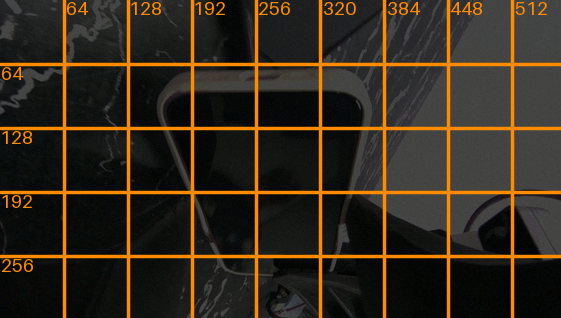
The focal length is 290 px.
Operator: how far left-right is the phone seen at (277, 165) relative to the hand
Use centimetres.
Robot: Right 0.3 cm.
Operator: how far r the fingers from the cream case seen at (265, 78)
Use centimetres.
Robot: 7.4 cm.
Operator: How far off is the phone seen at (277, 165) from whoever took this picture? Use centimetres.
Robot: 11.5 cm.
